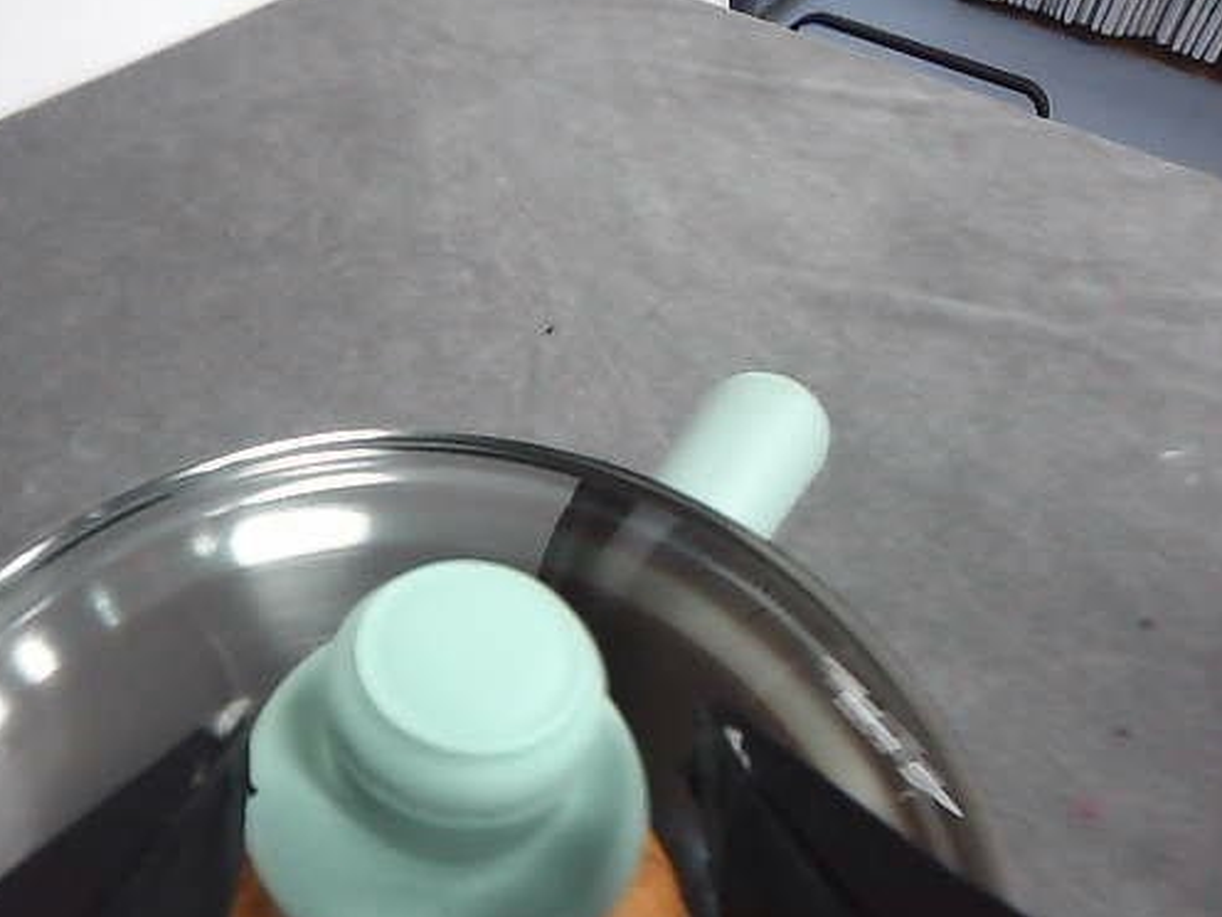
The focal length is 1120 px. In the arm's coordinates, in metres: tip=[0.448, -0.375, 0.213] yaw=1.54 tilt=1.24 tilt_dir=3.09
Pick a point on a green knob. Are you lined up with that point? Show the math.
Green knob: at (444, 748)
Where the gripper would land if it went straight down: (483, 743)
Offset right in the image ≈ -0.005 m
Offset up in the image ≈ -0.004 m
Image right, in the arm's axes = (cos(yaw), sin(yaw)) = (cos(1.54), sin(1.54)) = (0.031, 1.000)
Image up, in the arm's axes = (-sin(yaw), cos(yaw)) = (-1.000, 0.031)
Move = offset right * image right + offset up * image up = -0.005 * (0.031, 1.000) + (-0.004) * (-1.000, 0.031) = (0.004, -0.005) m
Target = tip + move = (0.448, -0.375) + (0.004, -0.005) = (0.452, -0.380) m
Distance to move = sqrt(0.004^2 + (-0.005)^2) = 0.006 m
Lined up (within 0.02 m)? 0.006 < 0.02, so yes
